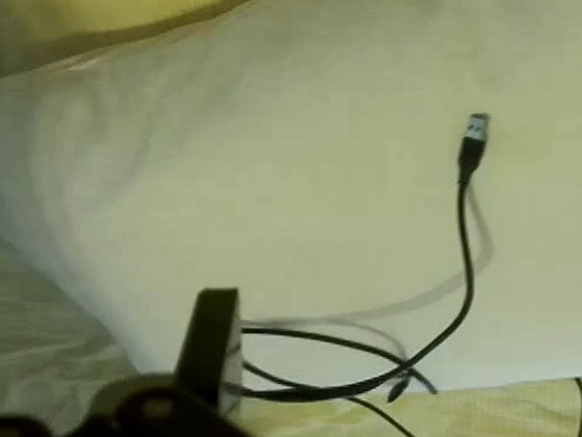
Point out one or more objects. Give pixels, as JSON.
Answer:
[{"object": "cable", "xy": [324, 392]}]

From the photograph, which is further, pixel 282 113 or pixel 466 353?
pixel 466 353

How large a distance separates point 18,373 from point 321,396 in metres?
0.642

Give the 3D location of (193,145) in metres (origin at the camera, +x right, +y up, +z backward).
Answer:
(-0.068, 0.051, -0.608)

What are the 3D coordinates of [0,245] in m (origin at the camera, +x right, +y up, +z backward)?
(-0.342, -0.031, -1.033)

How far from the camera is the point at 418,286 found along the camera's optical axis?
0.624 meters

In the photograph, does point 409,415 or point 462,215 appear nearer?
point 462,215

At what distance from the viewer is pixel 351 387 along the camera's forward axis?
742 millimetres

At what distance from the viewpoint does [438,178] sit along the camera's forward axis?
1.808 feet

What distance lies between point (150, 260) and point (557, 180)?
12.73 inches

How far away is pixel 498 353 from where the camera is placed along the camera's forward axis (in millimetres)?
666

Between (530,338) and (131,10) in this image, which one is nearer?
(530,338)

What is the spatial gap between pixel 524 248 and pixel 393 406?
529 mm

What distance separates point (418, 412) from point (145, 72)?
1.938 ft

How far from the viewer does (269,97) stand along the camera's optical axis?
0.570 m

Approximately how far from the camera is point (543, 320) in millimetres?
622

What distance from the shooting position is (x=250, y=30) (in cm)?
59.6

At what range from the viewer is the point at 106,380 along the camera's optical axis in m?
1.208
